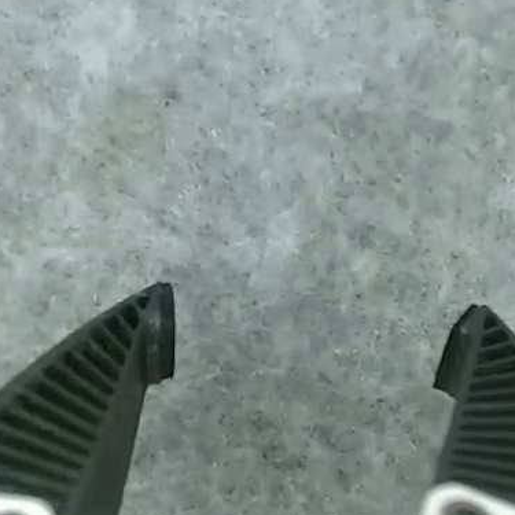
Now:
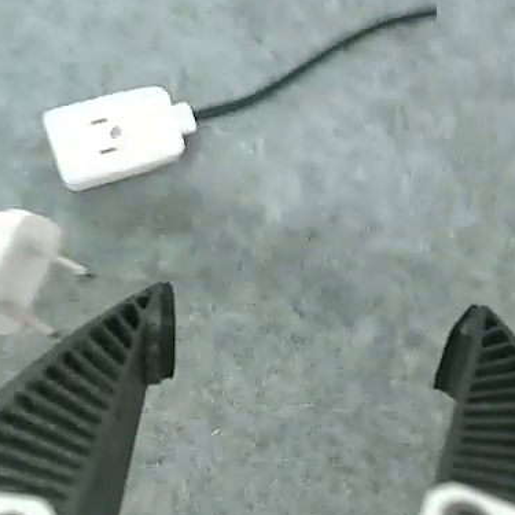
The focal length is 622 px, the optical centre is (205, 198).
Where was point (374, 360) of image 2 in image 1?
[306, 280]
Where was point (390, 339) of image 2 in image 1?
[326, 242]
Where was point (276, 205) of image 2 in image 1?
[98, 54]
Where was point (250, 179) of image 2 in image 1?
[46, 17]
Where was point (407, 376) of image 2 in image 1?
[361, 295]
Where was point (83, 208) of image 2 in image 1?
out of view
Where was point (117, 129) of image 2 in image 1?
out of view
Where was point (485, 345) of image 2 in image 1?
on the gripper
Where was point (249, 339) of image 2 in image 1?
[90, 290]
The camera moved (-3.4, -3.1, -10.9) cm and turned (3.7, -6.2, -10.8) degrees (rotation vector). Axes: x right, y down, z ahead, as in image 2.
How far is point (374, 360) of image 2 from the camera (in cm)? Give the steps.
Match in image 1: (306, 280)
Lens distortion: small
With the camera's turn undone = (306, 280) rotated by (-3.7, 6.2, 10.8) degrees = (356, 348)
Shift in x = 356 - 374 = -18 px
Pixels from centre = 356 - 205 = 151 px
Depth = (focal length * move right - pixels from centre * move ahead) / shift = (622 * (-3.4) - 151 * (-10.9)) / (-18) = (-2114.8 - (-1645.9)) / (-18) = -468.9 / (-18) = 26.0 cm
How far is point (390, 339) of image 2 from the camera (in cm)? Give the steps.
Match in image 1: (326, 242)
Lens distortion: small
With the camera's turn undone = (326, 242) rotated by (-3.7, 6.2, 10.8) degrees = (384, 313)
Shift in y = 313 - 339 = -26 px
Pixels from centre = 313 - 198 = 115 px
Depth = (focal length * move down - pixels from centre * move ahead) / shift = (622 * (-3.1) - 115 * (-10.9)) / (-26) = (-1928.2 - (-1253.5)) / (-26) = -674.7 / (-26) = 26.0 cm
